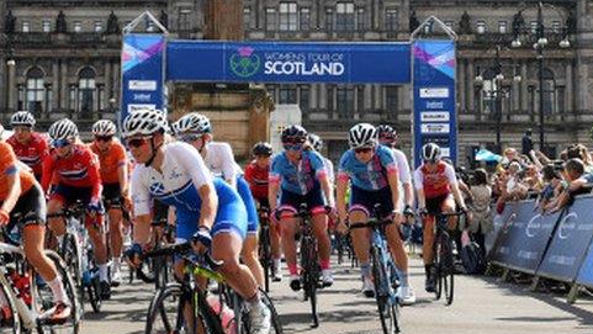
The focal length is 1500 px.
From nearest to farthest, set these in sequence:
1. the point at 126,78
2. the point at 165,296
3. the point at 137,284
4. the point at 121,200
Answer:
the point at 165,296 → the point at 121,200 → the point at 137,284 → the point at 126,78

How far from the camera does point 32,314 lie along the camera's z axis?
11276 millimetres

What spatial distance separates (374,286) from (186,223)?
340 centimetres

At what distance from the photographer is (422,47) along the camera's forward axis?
4199cm

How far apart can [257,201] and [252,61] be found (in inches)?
847

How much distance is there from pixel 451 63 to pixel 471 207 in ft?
55.6

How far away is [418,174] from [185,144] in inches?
361

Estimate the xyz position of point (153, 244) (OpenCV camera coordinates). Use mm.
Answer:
(-1593, 865, 16716)

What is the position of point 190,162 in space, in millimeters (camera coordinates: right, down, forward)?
(-694, -32, 9808)

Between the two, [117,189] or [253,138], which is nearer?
[117,189]

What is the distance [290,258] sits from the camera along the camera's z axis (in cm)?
1691

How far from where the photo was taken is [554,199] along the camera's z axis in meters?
21.5

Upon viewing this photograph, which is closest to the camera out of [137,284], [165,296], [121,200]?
[165,296]

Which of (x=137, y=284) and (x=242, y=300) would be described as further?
(x=137, y=284)

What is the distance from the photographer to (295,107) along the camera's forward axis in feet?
221

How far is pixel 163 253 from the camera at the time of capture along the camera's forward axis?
29.1ft

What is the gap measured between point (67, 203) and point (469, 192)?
11.3 metres

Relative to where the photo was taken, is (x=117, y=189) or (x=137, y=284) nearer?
(x=117, y=189)

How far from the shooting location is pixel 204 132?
1191 cm

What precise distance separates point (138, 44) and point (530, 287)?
69.3ft

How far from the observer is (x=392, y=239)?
15.3 metres

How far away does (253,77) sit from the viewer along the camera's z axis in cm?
4130

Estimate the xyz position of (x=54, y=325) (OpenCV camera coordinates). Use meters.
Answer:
(-1.88, 1.24, 11.67)
